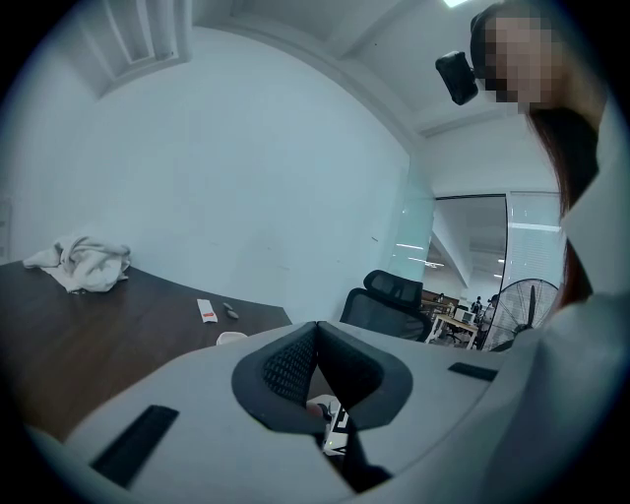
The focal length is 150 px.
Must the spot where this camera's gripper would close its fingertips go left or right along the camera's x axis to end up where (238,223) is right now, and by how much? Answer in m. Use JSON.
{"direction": "left", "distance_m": 0.436}

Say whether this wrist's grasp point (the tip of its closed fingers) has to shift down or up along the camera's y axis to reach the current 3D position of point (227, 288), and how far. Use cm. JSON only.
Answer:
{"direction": "down", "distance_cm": 15.6}

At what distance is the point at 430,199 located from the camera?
166.7 cm

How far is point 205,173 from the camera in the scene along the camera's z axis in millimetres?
636

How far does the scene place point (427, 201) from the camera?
5.348 ft

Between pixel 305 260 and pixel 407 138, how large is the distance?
268.7cm

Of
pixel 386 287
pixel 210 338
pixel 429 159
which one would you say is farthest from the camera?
pixel 429 159

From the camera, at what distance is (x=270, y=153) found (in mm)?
784

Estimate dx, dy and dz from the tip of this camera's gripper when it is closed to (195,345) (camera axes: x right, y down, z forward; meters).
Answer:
(-0.391, 0.241, 0.236)

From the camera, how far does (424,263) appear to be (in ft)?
5.713

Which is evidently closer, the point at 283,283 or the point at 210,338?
the point at 210,338

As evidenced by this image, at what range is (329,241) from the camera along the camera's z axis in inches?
41.25

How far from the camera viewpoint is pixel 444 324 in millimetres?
3355

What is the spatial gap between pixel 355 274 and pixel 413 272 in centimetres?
98.2

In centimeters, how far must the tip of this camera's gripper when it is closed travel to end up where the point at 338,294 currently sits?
108.5

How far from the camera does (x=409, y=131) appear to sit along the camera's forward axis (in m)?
1.834

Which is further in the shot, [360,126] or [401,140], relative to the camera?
[401,140]

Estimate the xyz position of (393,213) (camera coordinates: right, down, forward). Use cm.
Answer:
(77.4, -39.4, 138.9)

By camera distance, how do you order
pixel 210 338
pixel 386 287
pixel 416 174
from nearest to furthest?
pixel 210 338, pixel 386 287, pixel 416 174

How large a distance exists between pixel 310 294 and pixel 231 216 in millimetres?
708

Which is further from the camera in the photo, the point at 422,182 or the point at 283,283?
the point at 422,182

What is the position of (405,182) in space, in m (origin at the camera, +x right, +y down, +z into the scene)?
(1.009, -0.796, 1.471)

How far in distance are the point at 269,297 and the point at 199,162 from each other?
881 mm

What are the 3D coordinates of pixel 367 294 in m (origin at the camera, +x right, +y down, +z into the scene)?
(0.347, 0.294, 0.967)

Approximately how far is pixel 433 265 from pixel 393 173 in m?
4.395

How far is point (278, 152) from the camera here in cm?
80.4

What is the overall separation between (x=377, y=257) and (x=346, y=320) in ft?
2.160
